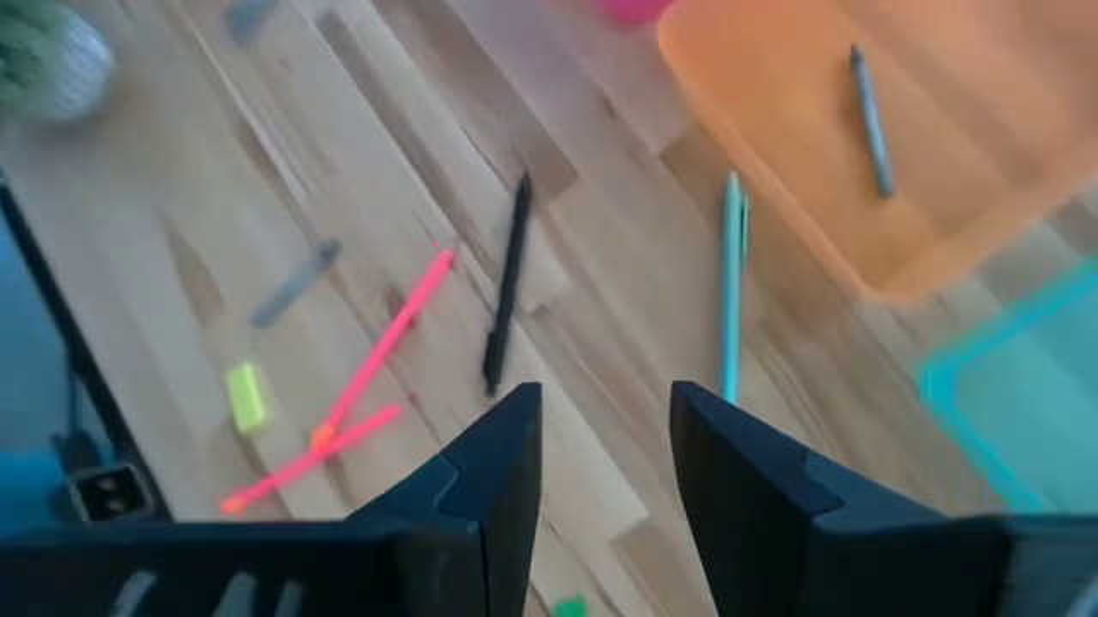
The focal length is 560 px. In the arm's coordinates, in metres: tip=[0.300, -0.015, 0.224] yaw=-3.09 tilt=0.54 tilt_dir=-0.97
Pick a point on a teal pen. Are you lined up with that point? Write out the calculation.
Teal pen: at (731, 281)
Spot straight below the gripper: (697, 375)
Error right in the picture ≈ 0.021 m
Error up in the picture ≈ 0.056 m
Picture right, in the arm's axes = (cos(yaw), sin(yaw)) = (cos(-3.09), sin(-3.09)) = (-0.999, -0.052)
Picture up, in the arm's axes = (-sin(yaw), cos(yaw)) = (0.052, -0.999)
Move = error right × picture right + error up × picture up = 0.021 × (-0.999, -0.052) + 0.056 × (0.052, -0.999) = (-0.018, -0.057) m
Goal = tip + move = (0.300, -0.015) + (-0.018, -0.057) = (0.282, -0.072) m
Distance to move = √((-0.018)² + (-0.057)²) = 0.060 m
Lined up (within 0.02 m)? 0.060 ≥ 0.02, so no
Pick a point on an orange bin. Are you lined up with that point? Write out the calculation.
Orange bin: at (961, 189)
Spot straight below the gripper: (697, 375)
Error right in the picture ≈ 0.143 m
Error up in the picture ≈ 0.103 m
Picture right, in the arm's axes = (cos(yaw), sin(yaw)) = (cos(-3.09), sin(-3.09)) = (-0.999, -0.052)
Picture up, in the arm's axes = (-sin(yaw), cos(yaw)) = (0.052, -0.999)
Move = error right × picture right + error up × picture up = 0.143 × (-0.999, -0.052) + 0.103 × (0.052, -0.999) = (-0.138, -0.110) m
Goal = tip + move = (0.300, -0.015) + (-0.138, -0.110) = (0.162, -0.125) m
Distance to move = √((-0.138)² + (-0.110)²) = 0.176 m
Lined up (within 0.02 m)? 0.176 ≥ 0.02, so no
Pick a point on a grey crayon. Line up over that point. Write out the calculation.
Grey crayon: at (872, 119)
Spot straight below the gripper: (697, 375)
Error right in the picture ≈ 0.100 m
Error up in the picture ≈ 0.143 m
Picture right, in the arm's axes = (cos(yaw), sin(yaw)) = (cos(-3.09), sin(-3.09)) = (-0.999, -0.052)
Picture up, in the arm's axes = (-sin(yaw), cos(yaw)) = (0.052, -0.999)
Move = error right × picture right + error up × picture up = 0.100 × (-0.999, -0.052) + 0.143 × (0.052, -0.999) = (-0.092, -0.148) m
Goal = tip + move = (0.300, -0.015) + (-0.092, -0.148) = (0.208, -0.163) m
Distance to move = √((-0.092)² + (-0.148)²) = 0.174 m
Already lined up (within 0.02 m)? 0.174 ≥ 0.02, so no
